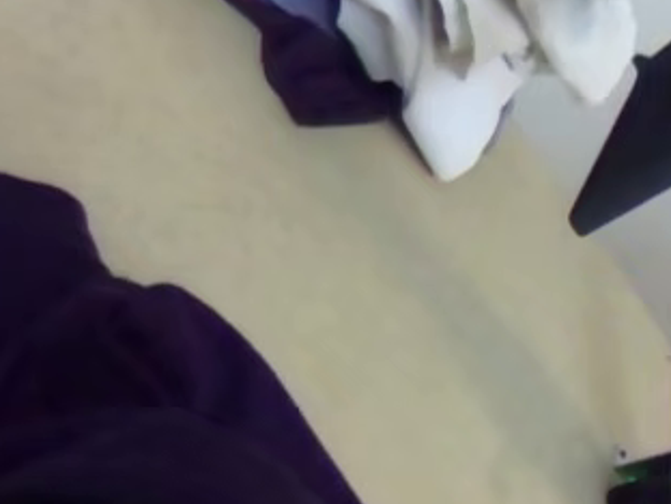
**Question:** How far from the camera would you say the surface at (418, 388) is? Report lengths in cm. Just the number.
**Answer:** 38.7

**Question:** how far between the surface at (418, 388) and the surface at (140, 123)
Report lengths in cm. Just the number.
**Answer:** 19.6

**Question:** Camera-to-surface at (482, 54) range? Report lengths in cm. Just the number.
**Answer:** 40.3

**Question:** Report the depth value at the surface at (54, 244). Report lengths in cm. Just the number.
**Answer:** 22.0

